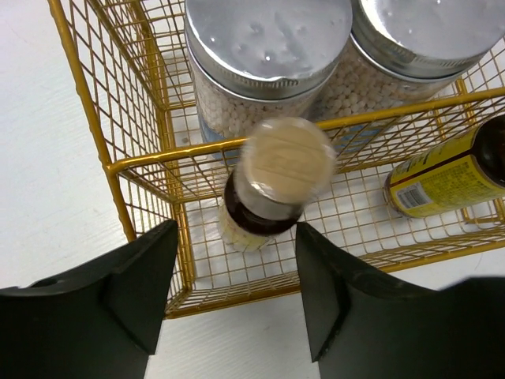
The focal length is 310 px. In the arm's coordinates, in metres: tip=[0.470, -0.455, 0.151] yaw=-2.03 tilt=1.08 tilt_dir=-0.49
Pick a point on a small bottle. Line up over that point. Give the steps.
Small bottle: at (460, 174)
Where the gripper would land: (235, 227)
Gap right in the image ~ 0.115 m
Gap up in the image ~ 0.027 m
Image right, in the arm's axes = (cos(yaw), sin(yaw)) = (cos(-2.03), sin(-2.03)) = (-0.443, -0.896)
Image up, in the arm's axes = (-sin(yaw), cos(yaw)) = (0.896, -0.443)
Move = gap right * image right + gap up * image up = 0.115 * (-0.443, -0.896) + 0.027 * (0.896, -0.443) = (-0.027, -0.115) m
New position = tip + move = (0.470, -0.455) + (-0.027, -0.115) = (0.443, -0.570) m
Length of the move = sqrt((-0.027)**2 + (-0.115)**2) = 0.118 m
Lined up to begin with (within 0.02 m)? 0.118 >= 0.02, so no
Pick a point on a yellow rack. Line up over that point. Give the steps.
Yellow rack: at (125, 45)
Where the gripper would land: (235, 227)
Gap right in the image ~ -0.063 m
Gap up in the image ~ 0.102 m
Image right, in the arm's axes = (cos(yaw), sin(yaw)) = (cos(-2.03), sin(-2.03)) = (-0.443, -0.896)
Image up, in the arm's axes = (-sin(yaw), cos(yaw)) = (0.896, -0.443)
Move = gap right * image right + gap up * image up = -0.063 * (-0.443, -0.896) + 0.102 * (0.896, -0.443) = (0.119, 0.011) m
New position = tip + move = (0.470, -0.455) + (0.119, 0.011) = (0.589, -0.444) m
Length of the move = sqrt(0.119**2 + 0.011**2) = 0.120 m
Lined up to begin with (within 0.02 m)? 0.120 >= 0.02, so no
